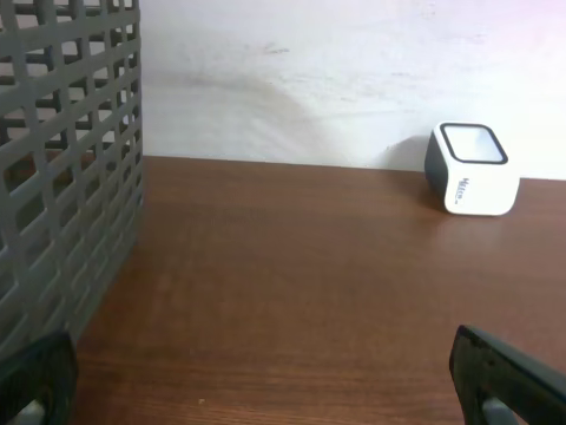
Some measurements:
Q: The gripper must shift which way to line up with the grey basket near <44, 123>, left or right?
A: left
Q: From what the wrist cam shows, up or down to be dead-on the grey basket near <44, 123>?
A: up
